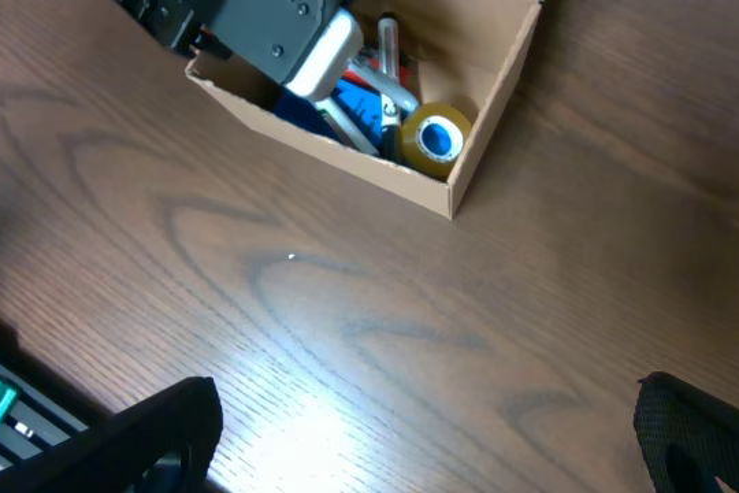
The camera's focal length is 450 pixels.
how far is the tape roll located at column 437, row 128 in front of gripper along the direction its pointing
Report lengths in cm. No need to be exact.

27 centimeters

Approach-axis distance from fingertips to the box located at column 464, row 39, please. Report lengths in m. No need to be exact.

0.31 meters

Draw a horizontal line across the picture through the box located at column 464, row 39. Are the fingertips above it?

no

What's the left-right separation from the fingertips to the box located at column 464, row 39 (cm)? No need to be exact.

right: 3 centimeters

